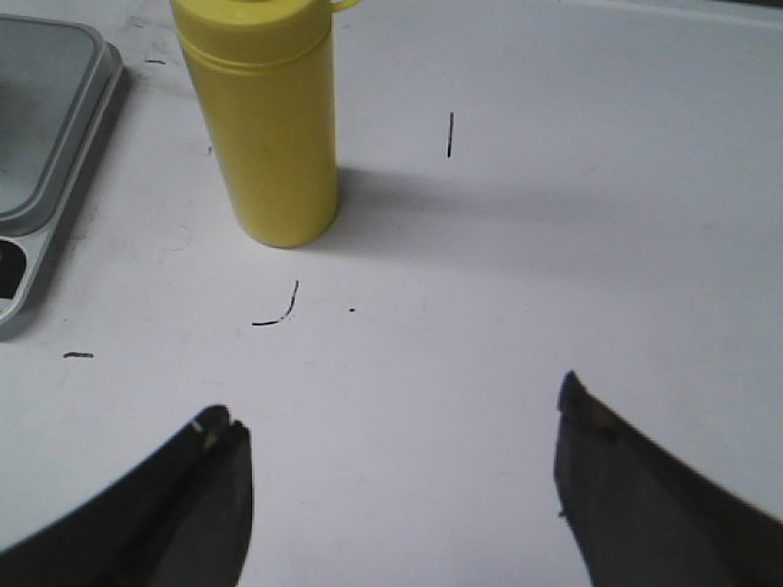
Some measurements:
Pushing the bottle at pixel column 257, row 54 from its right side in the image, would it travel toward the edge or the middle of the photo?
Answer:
the edge
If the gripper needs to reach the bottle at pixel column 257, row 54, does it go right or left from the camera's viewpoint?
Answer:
left
